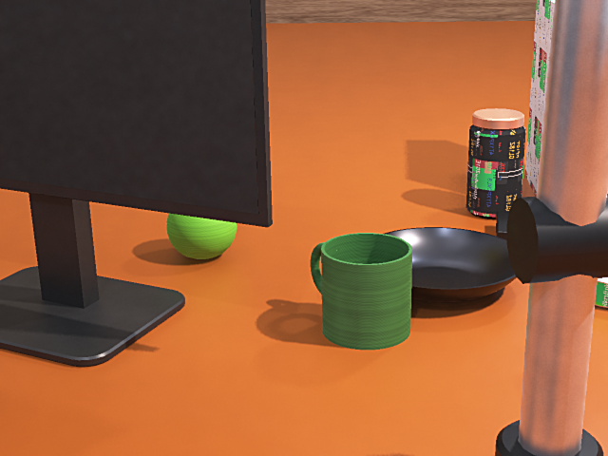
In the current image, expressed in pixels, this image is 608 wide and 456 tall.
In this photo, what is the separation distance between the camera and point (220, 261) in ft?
3.487

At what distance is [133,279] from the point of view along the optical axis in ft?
3.333

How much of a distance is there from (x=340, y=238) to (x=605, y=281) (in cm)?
27.3

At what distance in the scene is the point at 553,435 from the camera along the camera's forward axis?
0.607 m

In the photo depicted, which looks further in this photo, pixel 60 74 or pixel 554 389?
pixel 60 74

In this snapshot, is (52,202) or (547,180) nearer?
(547,180)

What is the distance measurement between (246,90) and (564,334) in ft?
1.076

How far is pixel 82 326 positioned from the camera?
88.1 cm

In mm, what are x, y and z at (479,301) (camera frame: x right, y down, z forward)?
(184, 77, 942)

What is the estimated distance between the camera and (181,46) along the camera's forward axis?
0.759 m

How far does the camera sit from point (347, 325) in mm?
841

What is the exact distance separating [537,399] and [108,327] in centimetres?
44.3

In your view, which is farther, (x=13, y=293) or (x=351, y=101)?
(x=351, y=101)

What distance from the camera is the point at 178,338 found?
0.874 m

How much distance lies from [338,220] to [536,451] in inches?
24.06

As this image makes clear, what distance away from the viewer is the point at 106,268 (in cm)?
105.0

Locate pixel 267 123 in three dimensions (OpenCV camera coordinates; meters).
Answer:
(-0.031, -0.088, 0.752)
